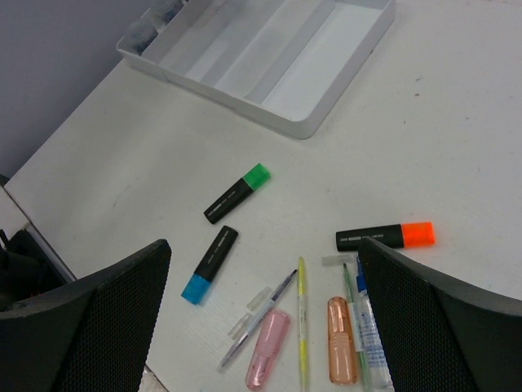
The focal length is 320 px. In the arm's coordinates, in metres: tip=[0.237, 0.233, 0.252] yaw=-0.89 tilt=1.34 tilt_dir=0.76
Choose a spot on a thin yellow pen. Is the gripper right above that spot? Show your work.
Thin yellow pen: pixel (303, 358)
Going straight down, the gripper lands at: (331, 306)
Gap right in the picture ~ -0.033 m
Gap up in the picture ~ -0.052 m
Picture right, in the arm's axes = (cos(yaw), sin(yaw)) = (cos(-0.89), sin(-0.89)) = (0.629, -0.777)
Picture up, in the arm's axes = (-sin(yaw), cos(yaw)) = (0.777, 0.629)
Move = gap right * picture right + gap up * picture up = -0.033 * (0.629, -0.777) + (-0.052) * (0.777, 0.629) = (-0.061, -0.007) m
Goal = tip + move = (0.237, 0.233) + (-0.061, -0.007) = (0.176, 0.226) m
Length of the move = sqrt((-0.061)**2 + (-0.007)**2) = 0.061 m
Lined up (within 0.02 m)? 0.061 >= 0.02, so no
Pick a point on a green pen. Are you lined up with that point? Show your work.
Green pen: pixel (354, 318)
Going straight down, the gripper lands at: (331, 306)
Gap right in the picture ~ 0.023 m
Gap up in the picture ~ -0.013 m
Picture right, in the arm's axes = (cos(yaw), sin(yaw)) = (cos(-0.89), sin(-0.89)) = (0.629, -0.777)
Picture up, in the arm's axes = (-sin(yaw), cos(yaw)) = (0.777, 0.629)
Move = gap right * picture right + gap up * picture up = 0.023 * (0.629, -0.777) + (-0.013) * (0.777, 0.629) = (0.004, -0.026) m
Goal = tip + move = (0.237, 0.233) + (0.004, -0.026) = (0.241, 0.207) m
Length of the move = sqrt(0.004**2 + (-0.026)**2) = 0.026 m
Lined up (within 0.02 m)? 0.026 >= 0.02, so no
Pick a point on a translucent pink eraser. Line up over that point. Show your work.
Translucent pink eraser: pixel (276, 322)
Going straight down, the gripper lands at: (331, 306)
Gap right in the picture ~ -0.062 m
Gap up in the picture ~ -0.016 m
Picture right, in the arm's axes = (cos(yaw), sin(yaw)) = (cos(-0.89), sin(-0.89)) = (0.629, -0.777)
Picture up, in the arm's axes = (-sin(yaw), cos(yaw)) = (0.777, 0.629)
Move = gap right * picture right + gap up * picture up = -0.062 * (0.629, -0.777) + (-0.016) * (0.777, 0.629) = (-0.051, 0.038) m
Goal = tip + move = (0.237, 0.233) + (-0.051, 0.038) = (0.186, 0.271) m
Length of the move = sqrt((-0.051)**2 + 0.038**2) = 0.064 m
Lined up before the move (within 0.02 m)? 0.064 >= 0.02, so no
